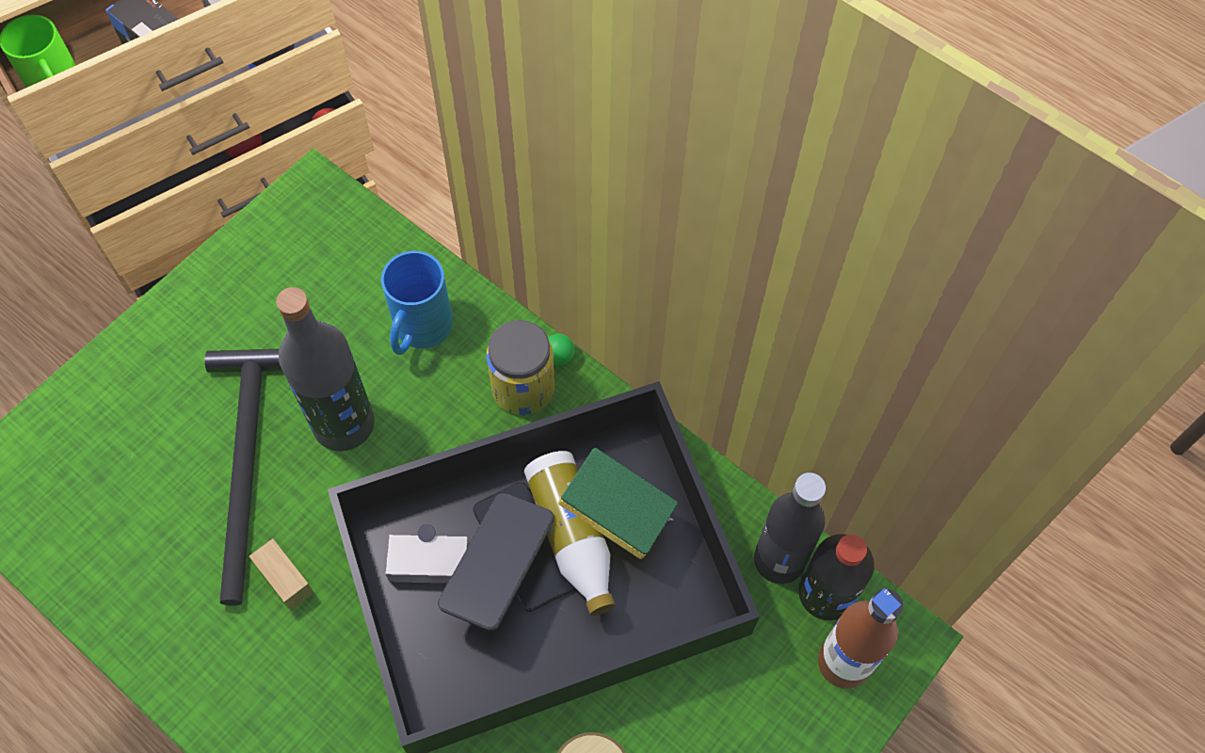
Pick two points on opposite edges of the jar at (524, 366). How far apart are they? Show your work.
Physical size ≈ 7.4 cm
Edge pixels: (489, 369), (553, 365)
Apparent size = √((553 - 489)² + (369 - 365)²) = 64 px
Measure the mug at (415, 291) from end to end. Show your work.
Physical size ≈ 12.3 cm
Edge pixels: (409, 251), (424, 348)
Apparent size = √((424 - 409)² + (348 - 251)²) = 98 px
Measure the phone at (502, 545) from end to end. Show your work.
Physical size ≈ 15.2 cm
Edge pixels: (464, 621), (526, 501)
Apparent size = √((526 - 464)² + (621 - 501)²) = 135 px
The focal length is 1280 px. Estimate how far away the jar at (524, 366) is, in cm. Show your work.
Distance from the camera = focal length × physical size / apparent size = 1280 × 7.4 / 64 = 148.0 cm
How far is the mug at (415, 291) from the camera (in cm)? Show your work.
Distance from the camera = focal length × physical size / apparent size = 1280 × 12.3 / 98 = 160.7 cm
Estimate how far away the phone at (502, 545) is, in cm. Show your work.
Distance from the camera = focal length × physical size / apparent size = 1280 × 15.2 / 135 = 144.1 cm
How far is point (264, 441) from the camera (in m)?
1.547
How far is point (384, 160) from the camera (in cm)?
268.3
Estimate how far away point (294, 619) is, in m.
1.451
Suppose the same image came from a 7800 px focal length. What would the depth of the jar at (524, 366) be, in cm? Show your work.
Distance from the camera = focal length × physical size / apparent size = 7800 × 7.4 / 64 = 901.9 cm
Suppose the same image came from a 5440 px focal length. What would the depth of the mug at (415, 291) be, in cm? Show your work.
Distance from the camera = focal length × physical size / apparent size = 5440 × 12.3 / 98 = 682.8 cm
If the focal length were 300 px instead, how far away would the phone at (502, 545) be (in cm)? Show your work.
Distance from the camera = focal length × physical size / apparent size = 300 × 15.2 / 135 = 33.8 cm
